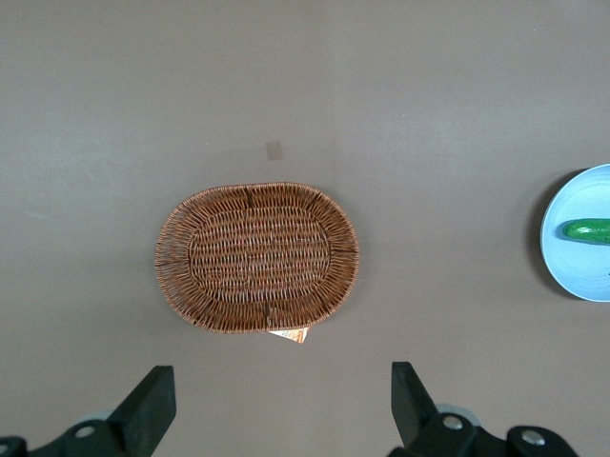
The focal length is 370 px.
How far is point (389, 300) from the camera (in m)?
0.60
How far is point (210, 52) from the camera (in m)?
0.54
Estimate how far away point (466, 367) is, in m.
0.62
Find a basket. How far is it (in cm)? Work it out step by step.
Pixel: (254, 257)
Edge pixels: (155, 265), (358, 250)
Span in the image = √((358 − 155)² + (265 − 250)²) = 204 px
Real span ≈ 30.2 cm
Distance = focal length × real span ÷ span in the image = 370 × 30.2 ÷ 204 = 54.8 cm
